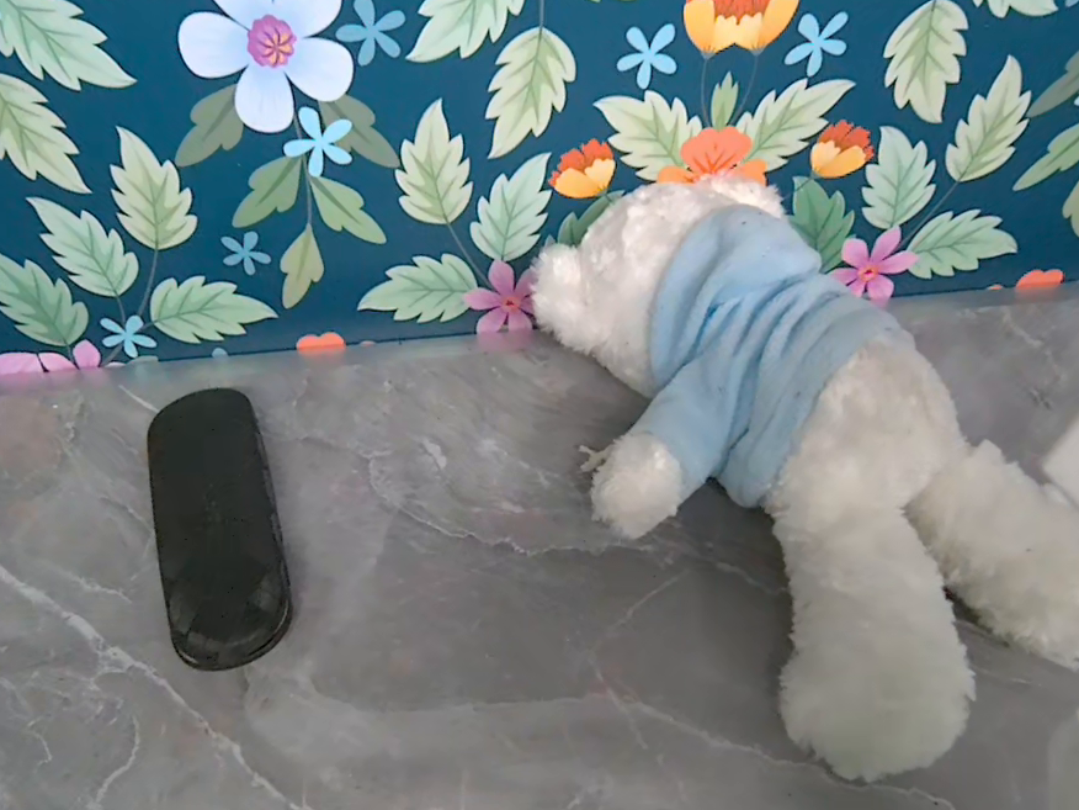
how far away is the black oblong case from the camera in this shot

0.405 m

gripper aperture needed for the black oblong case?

0.060 m

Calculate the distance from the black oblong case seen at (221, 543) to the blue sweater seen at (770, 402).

0.268 m

